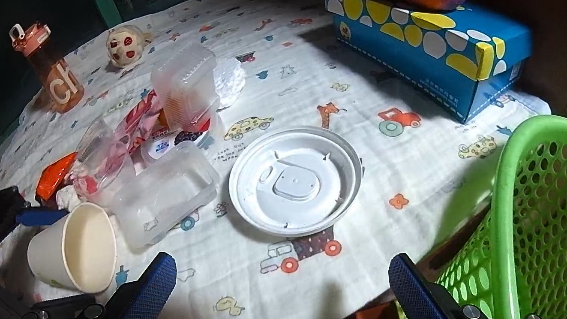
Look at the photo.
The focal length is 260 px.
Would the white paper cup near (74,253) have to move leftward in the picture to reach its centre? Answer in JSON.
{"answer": "no"}
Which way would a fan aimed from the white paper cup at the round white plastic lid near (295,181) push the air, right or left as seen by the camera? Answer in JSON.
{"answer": "right"}
